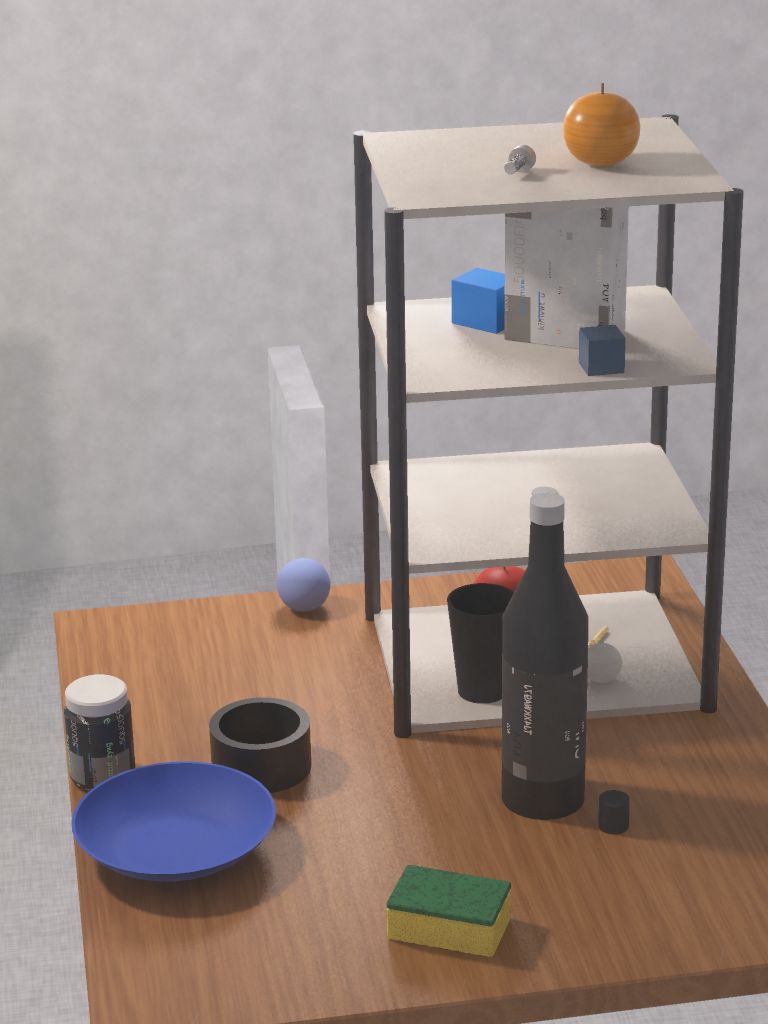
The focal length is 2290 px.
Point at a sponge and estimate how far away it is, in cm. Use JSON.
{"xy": [449, 910], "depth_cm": 188.2}
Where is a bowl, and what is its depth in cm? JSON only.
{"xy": [173, 820], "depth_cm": 207.0}
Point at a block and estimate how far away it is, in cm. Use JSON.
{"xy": [479, 300], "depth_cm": 218.0}
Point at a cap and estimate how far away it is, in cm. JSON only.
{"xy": [613, 812], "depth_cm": 203.4}
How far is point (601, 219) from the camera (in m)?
2.081
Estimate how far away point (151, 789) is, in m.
2.090
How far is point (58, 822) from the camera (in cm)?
376.3
